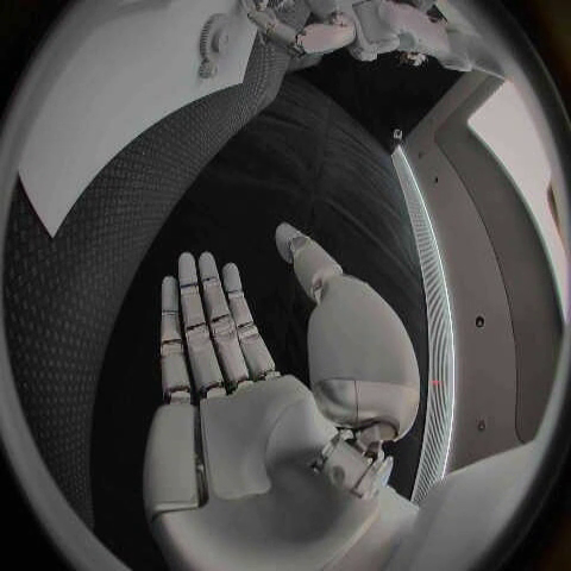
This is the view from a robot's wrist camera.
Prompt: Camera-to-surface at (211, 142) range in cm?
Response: 25.7 centimeters.

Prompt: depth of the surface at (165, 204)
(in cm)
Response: 21.2 centimeters.

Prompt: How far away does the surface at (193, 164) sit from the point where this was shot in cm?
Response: 24.0 centimeters.

